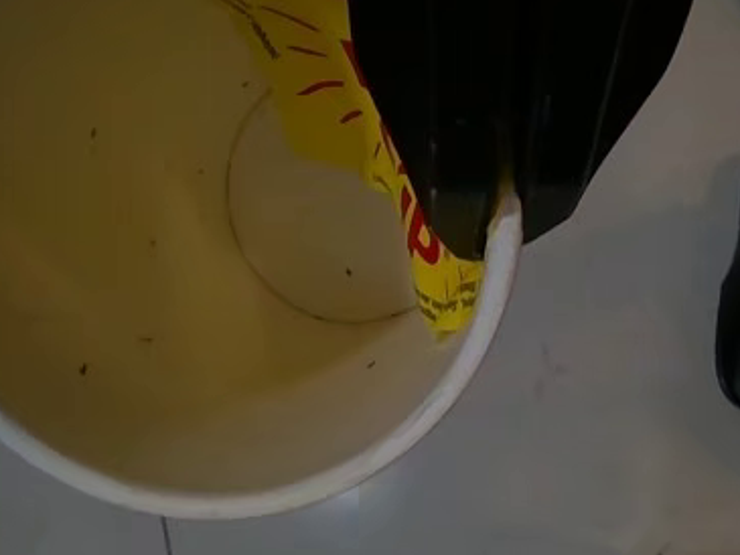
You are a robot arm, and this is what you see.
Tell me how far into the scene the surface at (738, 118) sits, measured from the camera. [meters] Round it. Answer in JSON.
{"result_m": 0.57}

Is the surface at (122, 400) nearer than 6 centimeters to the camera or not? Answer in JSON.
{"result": false}

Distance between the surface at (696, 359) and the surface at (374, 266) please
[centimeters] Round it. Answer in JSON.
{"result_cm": 46}

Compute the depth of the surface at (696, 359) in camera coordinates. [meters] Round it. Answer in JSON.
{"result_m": 0.57}

